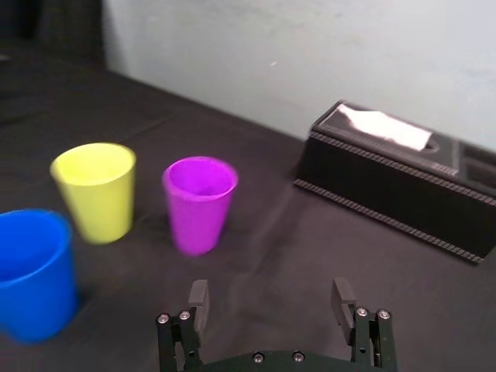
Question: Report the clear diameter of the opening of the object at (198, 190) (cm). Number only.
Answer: 5.9

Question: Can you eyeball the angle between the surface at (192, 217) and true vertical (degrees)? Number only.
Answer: 7

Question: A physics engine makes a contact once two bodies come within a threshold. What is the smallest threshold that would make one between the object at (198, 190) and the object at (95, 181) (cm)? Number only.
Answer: 2.6

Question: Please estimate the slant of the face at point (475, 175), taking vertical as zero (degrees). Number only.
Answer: 87

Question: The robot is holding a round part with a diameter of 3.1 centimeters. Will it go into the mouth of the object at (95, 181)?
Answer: yes

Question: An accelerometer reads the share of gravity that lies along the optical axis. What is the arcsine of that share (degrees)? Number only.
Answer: 36

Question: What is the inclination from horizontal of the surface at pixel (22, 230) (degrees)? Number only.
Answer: 84

